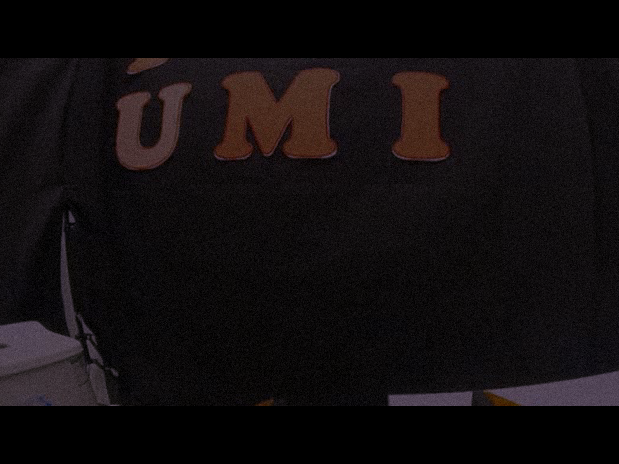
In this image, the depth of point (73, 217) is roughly 1.4 m.
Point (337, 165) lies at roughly 1.2 m from the camera.
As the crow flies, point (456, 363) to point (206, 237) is 0.9 m.
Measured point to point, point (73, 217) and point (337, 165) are 1.1 m apart.
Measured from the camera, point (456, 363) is 1.1 m away.
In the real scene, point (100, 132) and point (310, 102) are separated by 0.9 m, point to point.
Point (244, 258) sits 1.2 m from the camera.
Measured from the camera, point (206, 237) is 1.3 m away.
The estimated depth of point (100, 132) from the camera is 1.3 m.
